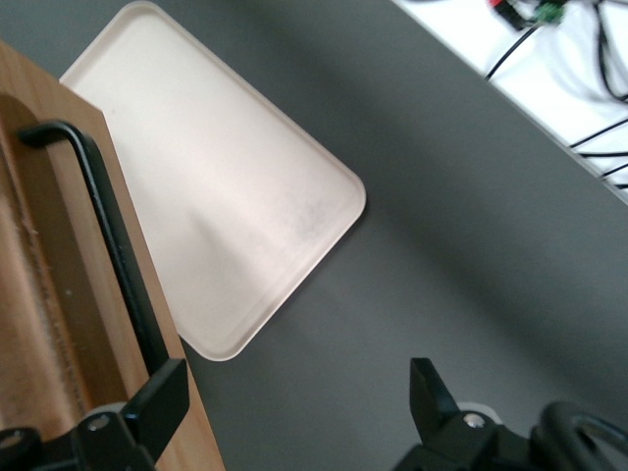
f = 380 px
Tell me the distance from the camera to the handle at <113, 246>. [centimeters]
approx. 18.3 centimeters
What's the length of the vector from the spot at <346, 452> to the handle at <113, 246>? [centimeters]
approx. 37.2 centimeters
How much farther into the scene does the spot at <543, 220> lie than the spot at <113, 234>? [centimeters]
approx. 24.8 centimeters
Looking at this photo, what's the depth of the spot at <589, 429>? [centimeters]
approx. 9.0 centimeters
